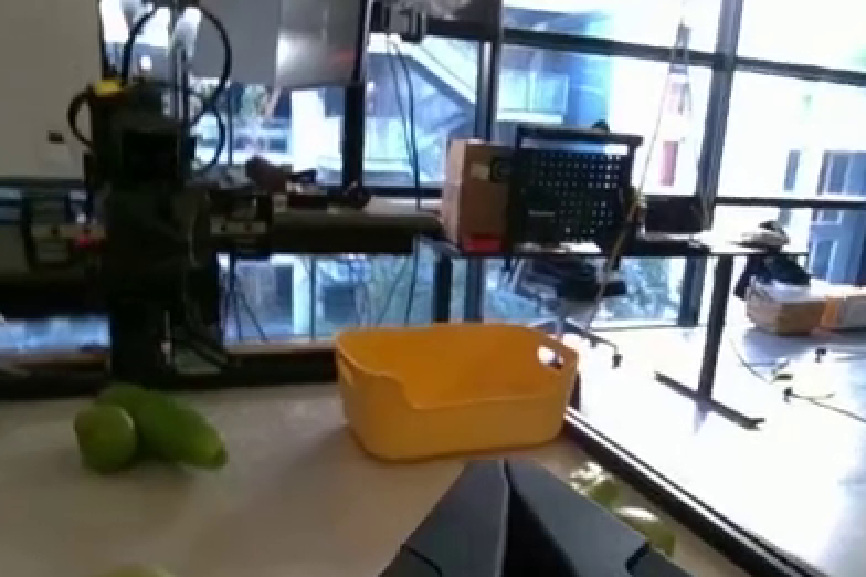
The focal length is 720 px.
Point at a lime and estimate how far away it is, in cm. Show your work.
Pixel: (107, 432)
Edges: (98, 406), (116, 470)
Apparent size = sqrt((116 - 98)**2 + (470 - 406)**2) = 66 px
True size ~ 5.0 cm
Distance from the camera = focal length * true size / apparent size = 720 * 5.0 / 66 = 54.5 cm
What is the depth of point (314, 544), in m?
0.460
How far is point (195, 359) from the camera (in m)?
0.754
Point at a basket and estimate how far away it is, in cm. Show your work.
Pixel: (489, 403)
Edges: (341, 397), (572, 384)
Apparent size = sqrt((572 - 341)**2 + (397 - 384)**2) = 231 px
True size ~ 19.7 cm
Distance from the camera = focal length * true size / apparent size = 720 * 19.7 / 231 = 61.4 cm
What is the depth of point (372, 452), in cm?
59.0
